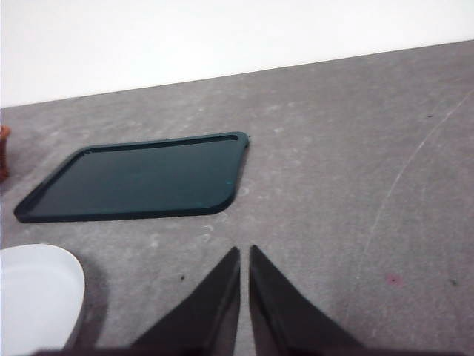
is the claw on the right of the white plate near x=41, y=274? Write 1 for yes and 0 for no.
1
To reach the white plate near x=41, y=274, does the tray near x=187, y=176 need to go left or right, judging by the image?
Left.
moving the gripper 11 cm forward: do the fingertips end up past the tray near x=187, y=176? Write 1 for yes and 0 for no.
0
For the tray near x=187, y=176 to reach the white plate near x=41, y=274, which vertical direction in the image does it need to move?
Down.
